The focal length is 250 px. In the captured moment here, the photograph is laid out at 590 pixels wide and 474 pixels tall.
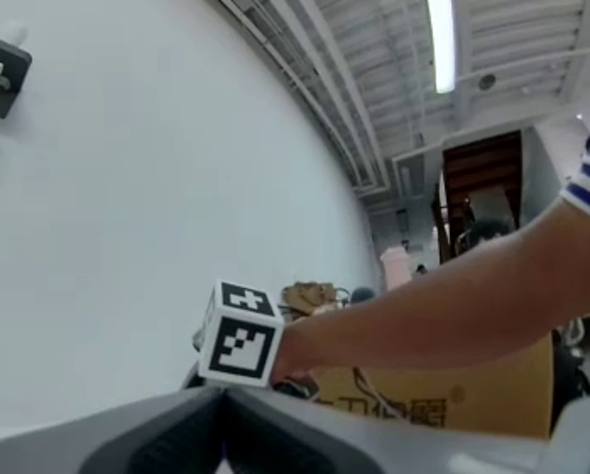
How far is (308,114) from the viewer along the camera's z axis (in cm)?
252.3

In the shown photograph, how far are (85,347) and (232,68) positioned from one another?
143.9 centimetres

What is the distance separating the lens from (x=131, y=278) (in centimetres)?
46.2

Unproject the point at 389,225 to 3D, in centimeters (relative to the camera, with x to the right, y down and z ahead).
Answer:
(178.2, -21.6, 495.2)

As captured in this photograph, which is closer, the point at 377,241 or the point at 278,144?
the point at 278,144

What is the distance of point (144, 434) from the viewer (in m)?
0.053

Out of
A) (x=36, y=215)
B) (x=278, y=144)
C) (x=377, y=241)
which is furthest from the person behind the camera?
(x=377, y=241)

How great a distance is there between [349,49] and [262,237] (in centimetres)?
221.9

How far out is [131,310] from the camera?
1.458 ft

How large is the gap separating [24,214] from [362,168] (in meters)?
3.859

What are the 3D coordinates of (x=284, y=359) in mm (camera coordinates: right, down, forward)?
(-6, 126, 250)

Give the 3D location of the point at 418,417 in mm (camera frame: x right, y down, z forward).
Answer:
(301, 385, 500)

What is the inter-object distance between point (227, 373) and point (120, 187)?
51.0 cm

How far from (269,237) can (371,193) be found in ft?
11.979

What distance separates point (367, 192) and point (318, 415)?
4.246 m

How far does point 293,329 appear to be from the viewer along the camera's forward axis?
0.263 meters

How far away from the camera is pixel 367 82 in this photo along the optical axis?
2624 mm

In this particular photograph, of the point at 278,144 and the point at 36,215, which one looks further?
the point at 278,144

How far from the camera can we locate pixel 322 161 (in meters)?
2.423

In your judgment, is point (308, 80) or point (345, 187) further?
point (345, 187)

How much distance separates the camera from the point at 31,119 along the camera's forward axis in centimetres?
31.0

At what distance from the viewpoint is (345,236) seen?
8.436 ft

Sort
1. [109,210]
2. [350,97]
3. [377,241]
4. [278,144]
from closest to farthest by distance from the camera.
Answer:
[109,210] < [278,144] < [350,97] < [377,241]
